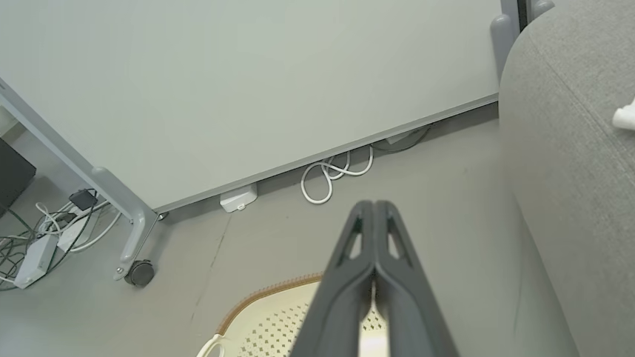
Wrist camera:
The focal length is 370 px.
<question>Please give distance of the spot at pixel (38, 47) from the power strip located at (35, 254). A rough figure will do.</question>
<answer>about 82 cm</answer>
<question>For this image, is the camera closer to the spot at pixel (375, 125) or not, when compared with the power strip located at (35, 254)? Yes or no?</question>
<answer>yes</answer>
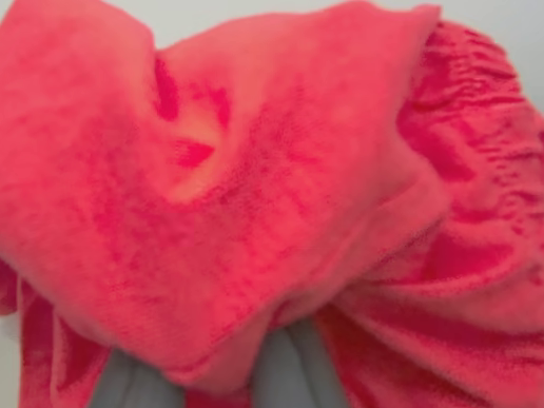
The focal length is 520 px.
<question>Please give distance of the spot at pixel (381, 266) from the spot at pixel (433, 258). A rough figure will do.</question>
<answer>about 1 cm</answer>
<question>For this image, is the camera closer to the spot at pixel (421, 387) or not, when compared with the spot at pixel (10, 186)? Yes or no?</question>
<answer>no</answer>
